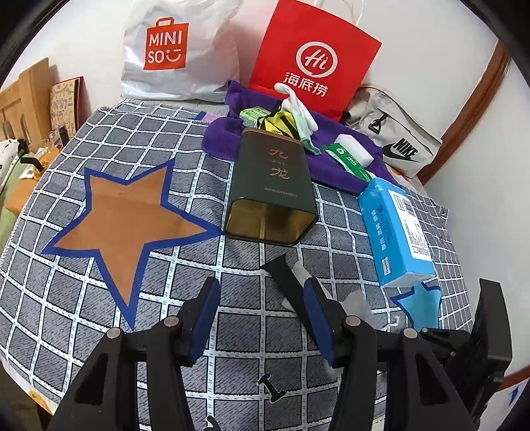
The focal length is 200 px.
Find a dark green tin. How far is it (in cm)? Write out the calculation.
Pixel: (272, 186)
Endpoints: (231, 181), (314, 194)
Size in the image = sqrt((314 - 231)^2 + (194 - 181)^2) = 84 px
Real size: about 7.8 cm
Distance = focal length * real size / size in the image = 200 * 7.8 / 84 = 18.6 cm
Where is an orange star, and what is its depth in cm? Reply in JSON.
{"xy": [132, 212], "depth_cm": 18.2}
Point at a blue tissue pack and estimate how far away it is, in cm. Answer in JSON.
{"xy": [397, 229], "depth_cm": 22.1}
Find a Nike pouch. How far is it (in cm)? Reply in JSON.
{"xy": [397, 146], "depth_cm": 41.2}
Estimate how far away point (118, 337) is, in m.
0.058
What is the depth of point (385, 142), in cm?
41.2
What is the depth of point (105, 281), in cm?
13.9
